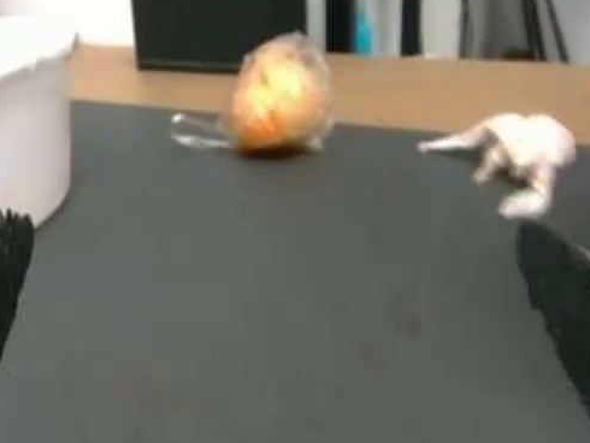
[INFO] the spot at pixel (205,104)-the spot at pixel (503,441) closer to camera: spot at pixel (503,441)
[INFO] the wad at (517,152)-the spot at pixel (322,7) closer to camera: wad at (517,152)
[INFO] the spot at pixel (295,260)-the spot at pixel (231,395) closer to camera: spot at pixel (231,395)
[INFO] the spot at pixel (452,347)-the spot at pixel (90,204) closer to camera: spot at pixel (452,347)
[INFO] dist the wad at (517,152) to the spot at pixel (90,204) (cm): 31.3
